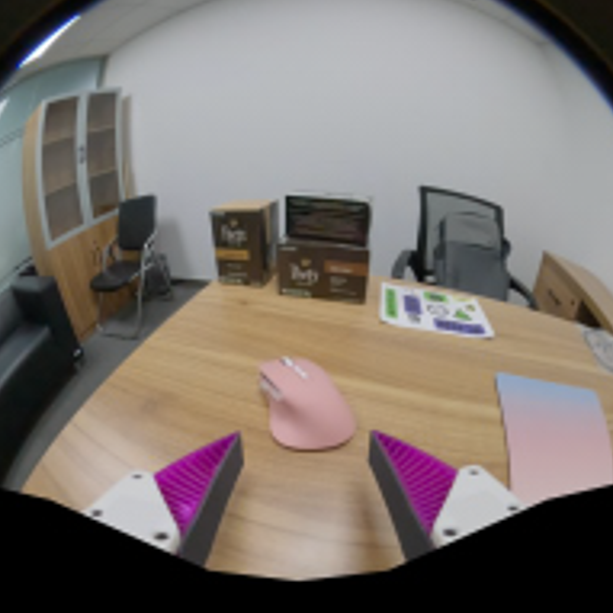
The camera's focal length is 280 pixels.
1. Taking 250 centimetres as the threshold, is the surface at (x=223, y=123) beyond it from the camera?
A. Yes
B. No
B
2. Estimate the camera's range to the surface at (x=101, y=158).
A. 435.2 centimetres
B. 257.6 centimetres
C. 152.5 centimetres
C
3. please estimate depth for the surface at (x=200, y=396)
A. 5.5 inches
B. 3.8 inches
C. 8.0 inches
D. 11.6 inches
D
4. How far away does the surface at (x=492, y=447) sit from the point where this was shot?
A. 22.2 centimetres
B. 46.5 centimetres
A
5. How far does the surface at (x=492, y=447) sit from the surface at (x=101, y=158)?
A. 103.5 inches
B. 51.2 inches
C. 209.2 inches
A
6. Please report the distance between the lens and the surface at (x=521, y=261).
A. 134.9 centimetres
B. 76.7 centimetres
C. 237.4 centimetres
A
